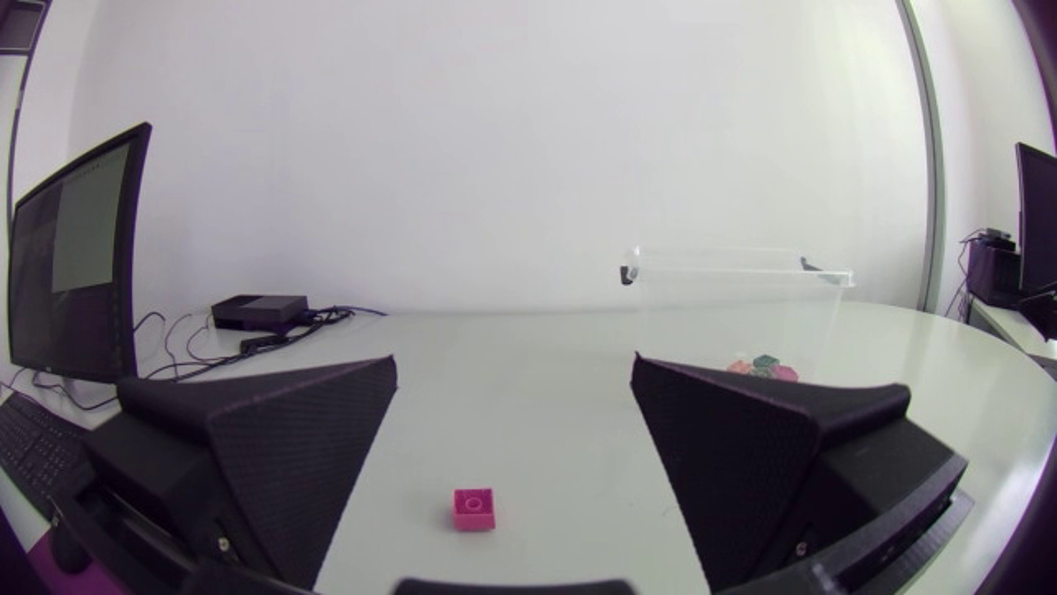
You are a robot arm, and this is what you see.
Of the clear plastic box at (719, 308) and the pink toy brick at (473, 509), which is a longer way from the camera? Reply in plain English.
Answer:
The clear plastic box, by depth.
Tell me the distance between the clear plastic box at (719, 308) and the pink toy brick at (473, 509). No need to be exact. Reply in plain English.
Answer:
That's roughly 0.30 meters.
